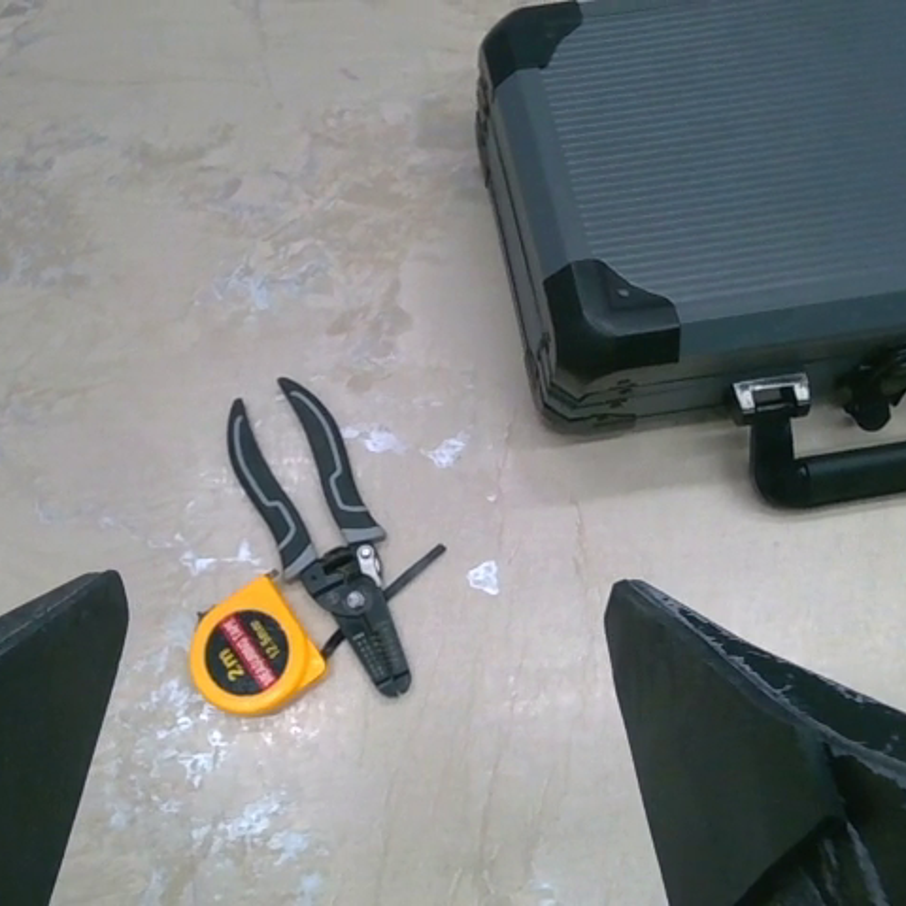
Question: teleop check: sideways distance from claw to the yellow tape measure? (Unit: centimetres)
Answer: 6.2 cm to the left

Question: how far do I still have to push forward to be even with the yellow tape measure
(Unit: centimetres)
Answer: approximately 10.3 cm

